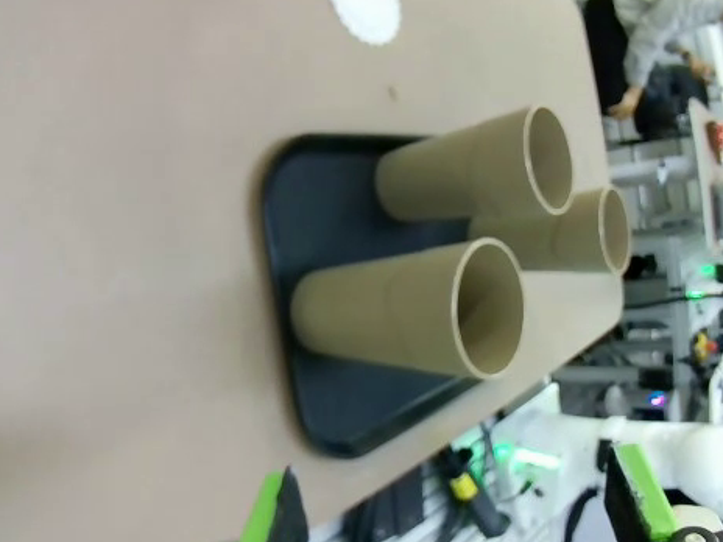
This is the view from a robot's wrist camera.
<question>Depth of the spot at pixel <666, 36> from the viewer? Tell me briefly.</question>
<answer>Approximately 195.4 centimeters.</answer>
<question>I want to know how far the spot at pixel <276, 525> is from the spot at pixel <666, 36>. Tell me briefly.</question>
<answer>Just about 245.2 centimeters.</answer>
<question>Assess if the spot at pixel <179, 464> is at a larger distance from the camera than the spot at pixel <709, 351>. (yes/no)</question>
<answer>no</answer>
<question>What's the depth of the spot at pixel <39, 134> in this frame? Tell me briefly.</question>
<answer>30.0 centimeters, roughly.</answer>
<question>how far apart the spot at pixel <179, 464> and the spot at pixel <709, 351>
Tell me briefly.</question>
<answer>That's roughly 229.1 centimeters.</answer>
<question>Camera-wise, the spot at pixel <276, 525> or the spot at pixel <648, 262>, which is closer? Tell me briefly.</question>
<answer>The spot at pixel <276, 525> is the nearer one.</answer>
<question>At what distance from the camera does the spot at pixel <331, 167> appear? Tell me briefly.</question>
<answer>Looks like 46.5 centimeters.</answer>
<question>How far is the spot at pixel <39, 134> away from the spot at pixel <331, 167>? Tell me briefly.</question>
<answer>Just about 23.8 centimeters.</answer>
